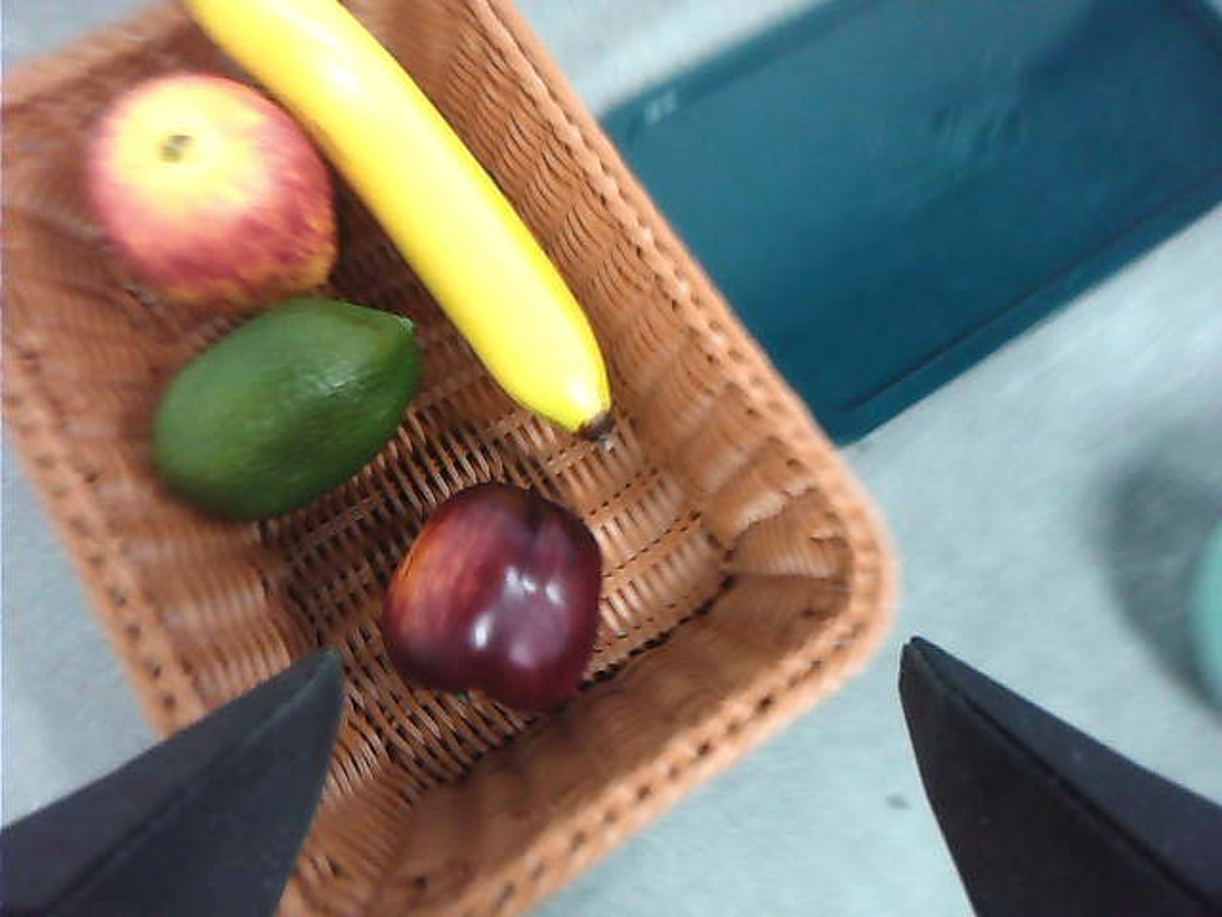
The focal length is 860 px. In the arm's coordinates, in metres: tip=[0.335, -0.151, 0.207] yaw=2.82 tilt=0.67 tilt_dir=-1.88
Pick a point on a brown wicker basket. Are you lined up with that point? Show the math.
Brown wicker basket: pixel (745, 549)
Going straight down, the gripper lands at: (635, 703)
Gap right in the image ≈ 0.037 m
Gap up in the image ≈ 0.049 m
Image right, in the arm's axes = (cos(yaw), sin(yaw)) = (cos(2.82), sin(2.82)) = (-0.949, 0.316)
Image up, in the arm's axes = (-sin(yaw), cos(yaw)) = (-0.316, -0.949)
Move = gap right × image right + gap up × image up = 0.037 × (-0.949, 0.316) + 0.049 × (-0.316, -0.949) = (-0.051, -0.035) m
Target = tip + move = (0.335, -0.151) + (-0.051, -0.035) = (0.284, -0.186) m
Distance to move = √((-0.051)² + (-0.035)²) = 0.062 m
Lined up (within 0.02 m)? 0.062 ≥ 0.02, so no
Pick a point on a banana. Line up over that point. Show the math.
Banana: pixel (308, 48)
Going straight down, the gripper lands at: (635, 703)
Gap right in the image ≈ -0.100 m
Gap up in the image ≈ 0.194 m
Image right, in the arm's axes = (cos(yaw), sin(yaw)) = (cos(2.82), sin(2.82)) = (-0.949, 0.316)
Image up, in the arm's axes = (-sin(yaw), cos(yaw)) = (-0.316, -0.949)
Move = gap right × image right + gap up × image up = -0.100 × (-0.949, 0.316) + 0.194 × (-0.316, -0.949) = (0.034, -0.216) m
Target = tip + move = (0.335, -0.151) + (0.034, -0.216) = (0.369, -0.367) m
Distance to move = √(0.034² + (-0.216)²) = 0.219 m
Lined up already (within 0.02 m)? 0.219 ≥ 0.02, so no
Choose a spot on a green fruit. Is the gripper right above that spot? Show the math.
Green fruit: pixel (277, 411)
Going straight down, the gripper lands at: (635, 703)
Gap right in the image ≈ -0.104 m
Gap up in the image ≈ 0.082 m
Image right, in the arm's axes = (cos(yaw), sin(yaw)) = (cos(2.82), sin(2.82)) = (-0.949, 0.316)
Image up, in the arm's axes = (-sin(yaw), cos(yaw)) = (-0.316, -0.949)
Move = gap right × image right + gap up × image up = -0.104 × (-0.949, 0.316) + 0.082 × (-0.316, -0.949) = (0.073, -0.111) m
Target = tip + move = (0.335, -0.151) + (0.073, -0.111) = (0.408, -0.262) m
Distance to move = √(0.073² + (-0.111)²) = 0.133 m
Lined up (within 0.02 m)? 0.133 ≥ 0.02, so no
